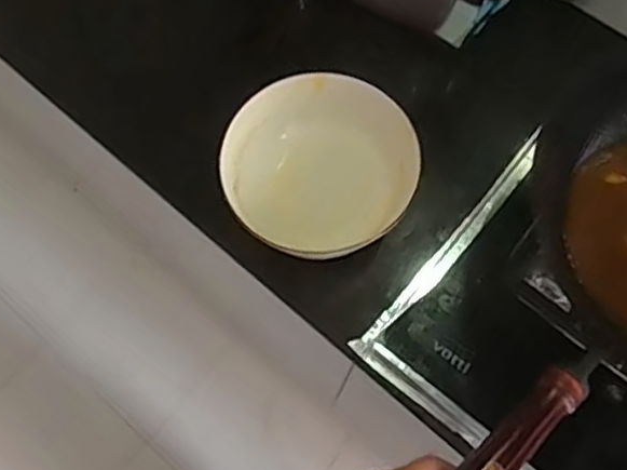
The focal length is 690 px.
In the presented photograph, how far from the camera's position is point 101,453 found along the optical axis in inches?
55.71

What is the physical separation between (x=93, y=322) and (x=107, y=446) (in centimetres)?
25.3

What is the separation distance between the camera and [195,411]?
142.4 centimetres

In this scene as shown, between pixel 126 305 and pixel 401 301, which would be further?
pixel 126 305

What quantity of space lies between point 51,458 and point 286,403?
0.48 meters

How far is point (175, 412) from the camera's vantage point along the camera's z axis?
1.42 meters

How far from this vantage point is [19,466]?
1383 mm

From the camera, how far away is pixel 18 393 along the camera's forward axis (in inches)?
56.62

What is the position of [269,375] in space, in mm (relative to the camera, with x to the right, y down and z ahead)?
(-91, 281, 1426)

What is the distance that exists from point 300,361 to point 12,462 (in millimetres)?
599

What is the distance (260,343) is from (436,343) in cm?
75.6

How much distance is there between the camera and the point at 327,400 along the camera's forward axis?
4.569 feet

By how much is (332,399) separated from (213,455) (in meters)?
0.26

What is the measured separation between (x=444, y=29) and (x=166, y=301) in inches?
35.30

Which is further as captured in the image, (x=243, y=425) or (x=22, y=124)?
(x=22, y=124)

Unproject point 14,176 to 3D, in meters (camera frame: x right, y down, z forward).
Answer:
(-1.016, -0.198, 2.299)

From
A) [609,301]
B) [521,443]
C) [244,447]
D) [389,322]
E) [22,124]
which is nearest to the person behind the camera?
[521,443]

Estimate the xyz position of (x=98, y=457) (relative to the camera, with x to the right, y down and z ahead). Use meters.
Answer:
(-0.430, 0.441, 1.412)

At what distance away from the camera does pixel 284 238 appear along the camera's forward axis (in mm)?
776

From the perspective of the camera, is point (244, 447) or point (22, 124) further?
point (22, 124)

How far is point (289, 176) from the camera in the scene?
0.77 metres

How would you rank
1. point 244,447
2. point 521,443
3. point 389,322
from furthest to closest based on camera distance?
point 244,447, point 389,322, point 521,443

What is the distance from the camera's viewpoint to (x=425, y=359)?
71.6 cm
